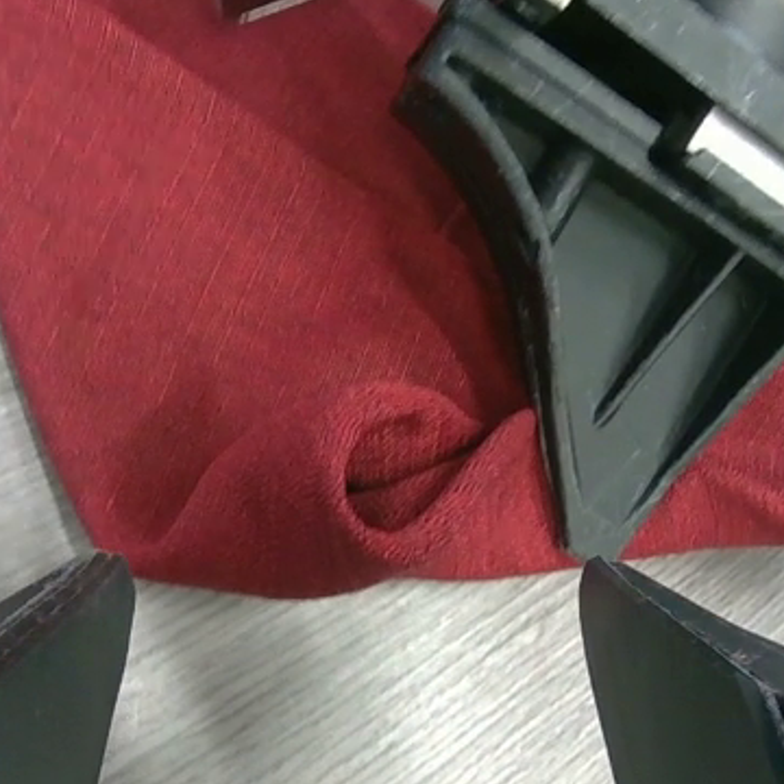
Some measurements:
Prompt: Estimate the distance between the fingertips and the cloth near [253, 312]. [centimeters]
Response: 8.8

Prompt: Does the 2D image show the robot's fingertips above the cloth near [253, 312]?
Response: no

